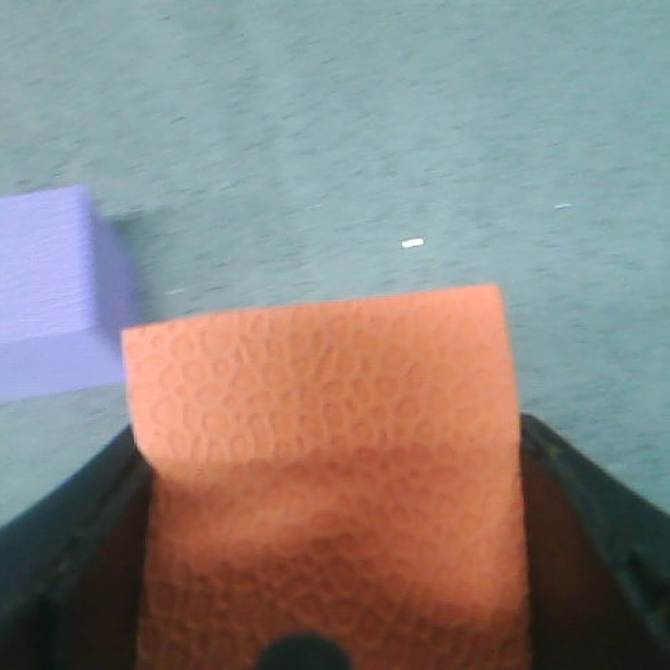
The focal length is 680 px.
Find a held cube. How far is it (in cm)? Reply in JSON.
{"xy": [16, 292], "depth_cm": 24.4}
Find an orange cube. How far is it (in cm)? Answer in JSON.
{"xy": [324, 475], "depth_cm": 9.9}
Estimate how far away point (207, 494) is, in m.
0.098
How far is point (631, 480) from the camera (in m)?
0.264
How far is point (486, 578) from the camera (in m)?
0.098
